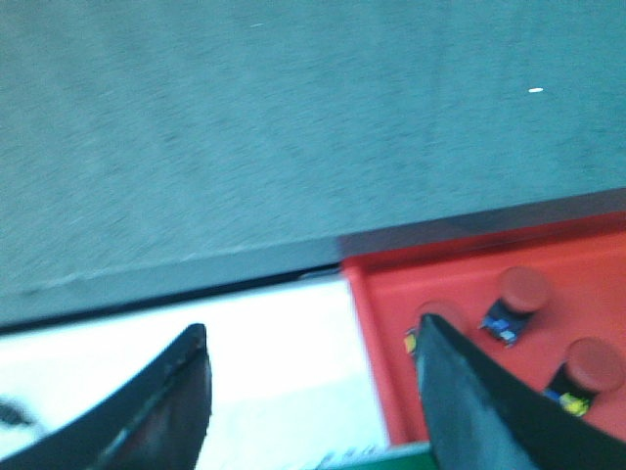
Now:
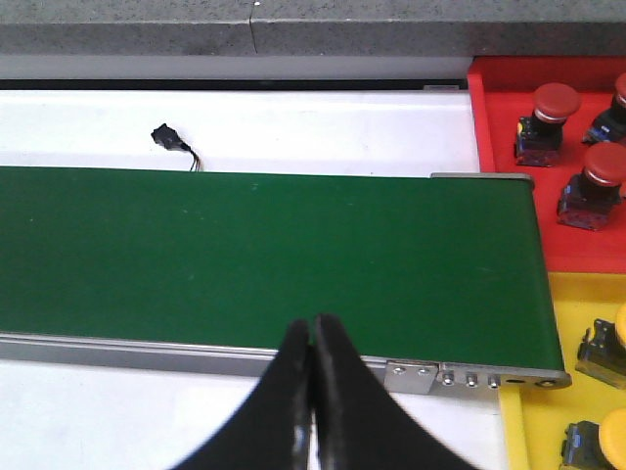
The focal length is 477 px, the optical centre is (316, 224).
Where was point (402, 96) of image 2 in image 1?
[278, 295]
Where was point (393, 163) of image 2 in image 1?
[279, 397]
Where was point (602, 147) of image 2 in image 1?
hidden
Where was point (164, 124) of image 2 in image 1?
out of view
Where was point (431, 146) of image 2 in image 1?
[320, 363]
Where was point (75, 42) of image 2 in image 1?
out of view
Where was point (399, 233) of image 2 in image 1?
out of view
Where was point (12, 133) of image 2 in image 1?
out of view
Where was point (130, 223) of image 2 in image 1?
out of view
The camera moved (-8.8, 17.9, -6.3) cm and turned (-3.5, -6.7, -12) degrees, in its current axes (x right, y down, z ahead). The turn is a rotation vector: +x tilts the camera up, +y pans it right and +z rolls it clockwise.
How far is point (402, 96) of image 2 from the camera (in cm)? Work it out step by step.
In image 1: (278, 295)
Lens distortion: small
With the camera's turn undone = (278, 295) rotated by (3.5, 6.7, 12) degrees = (323, 262)
Disparity in y = 262 - 96 = 166 px
Pixels from centre = 262 - 224 = 38 px
Depth = (focal length * move down - pixels from centre * move ahead) / disparity = (477 * 17.9 - 38 * (-6.3)) / 166 = (8538.3 - (-239.4)) / 166 = 8777.7 / 166 = 52.9 cm
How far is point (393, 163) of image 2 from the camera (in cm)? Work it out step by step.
In image 1: (279, 397)
Lens distortion: small
With the camera's turn undone = (279, 397) rotated by (3.5, 6.7, 12) degrees = (303, 359)
Disparity in y = 359 - 163 = 196 px
Pixels from centre = 359 - 224 = 135 px
Depth = (focal length * move down - pixels from centre * move ahead) / disparity = (477 * 17.9 - 135 * (-6.3)) / 196 = (8538.3 - (-850.5)) / 196 = 9388.8 / 196 = 47.9 cm
